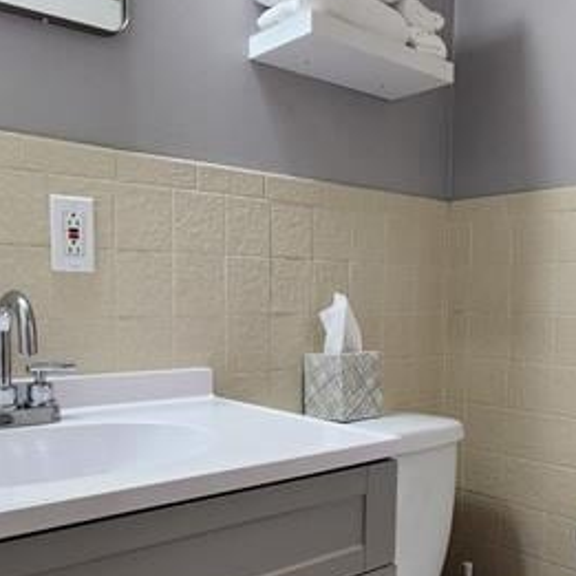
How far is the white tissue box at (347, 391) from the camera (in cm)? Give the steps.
Edge pixels: (302, 387), (382, 387)
Physical size: about 15.1 cm
Apparent size = 382 - 302 = 80 px
Focal length: about 710 px
Depth = focal length * physical size / apparent size = 710 * 15.1 / 80 = 134.0 cm
